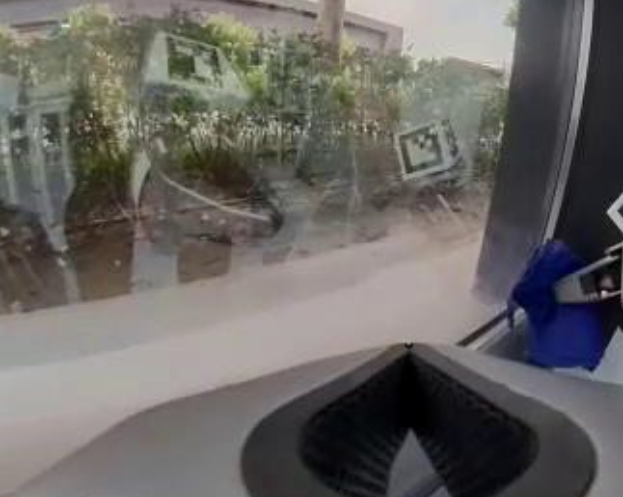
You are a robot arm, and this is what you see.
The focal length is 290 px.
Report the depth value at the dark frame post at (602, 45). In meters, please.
It's about 0.160 meters away.
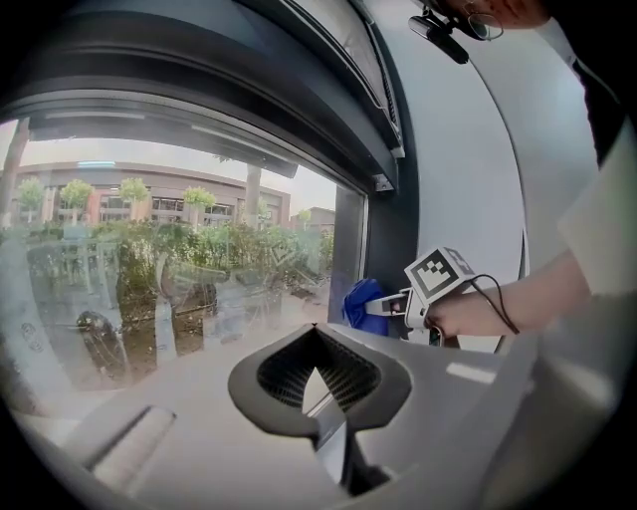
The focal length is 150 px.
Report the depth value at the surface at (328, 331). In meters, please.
It's about 0.094 meters away.
